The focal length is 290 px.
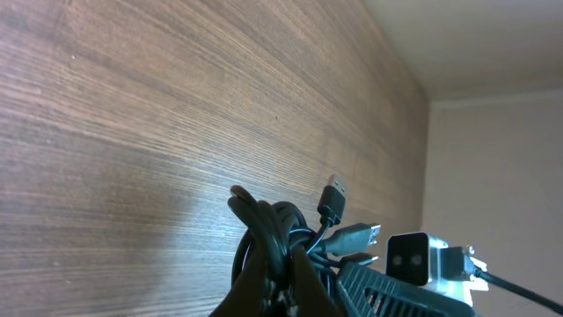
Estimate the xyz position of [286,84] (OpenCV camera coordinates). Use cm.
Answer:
(0.5, -9.8, 37.1)

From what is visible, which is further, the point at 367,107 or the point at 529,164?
the point at 529,164

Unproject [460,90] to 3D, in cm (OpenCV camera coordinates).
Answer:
(50.2, -19.5, 79.7)

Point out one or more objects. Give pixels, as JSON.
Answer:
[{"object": "coil", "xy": [281, 219]}]

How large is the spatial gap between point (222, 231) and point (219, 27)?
0.682 feet

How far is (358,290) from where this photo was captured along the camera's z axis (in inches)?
5.70

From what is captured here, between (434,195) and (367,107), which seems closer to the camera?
(367,107)

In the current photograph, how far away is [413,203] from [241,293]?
81.1 centimetres

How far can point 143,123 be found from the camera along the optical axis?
233 mm

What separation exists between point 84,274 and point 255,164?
185 mm

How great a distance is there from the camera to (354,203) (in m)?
0.52

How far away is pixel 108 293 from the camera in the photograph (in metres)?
0.21

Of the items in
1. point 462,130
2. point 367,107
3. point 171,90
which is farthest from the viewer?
point 462,130

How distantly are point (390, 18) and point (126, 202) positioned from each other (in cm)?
59.5

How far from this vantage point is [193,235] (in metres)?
0.27

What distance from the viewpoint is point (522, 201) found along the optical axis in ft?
2.32

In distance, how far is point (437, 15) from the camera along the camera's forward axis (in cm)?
55.4

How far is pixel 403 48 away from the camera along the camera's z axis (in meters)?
0.67
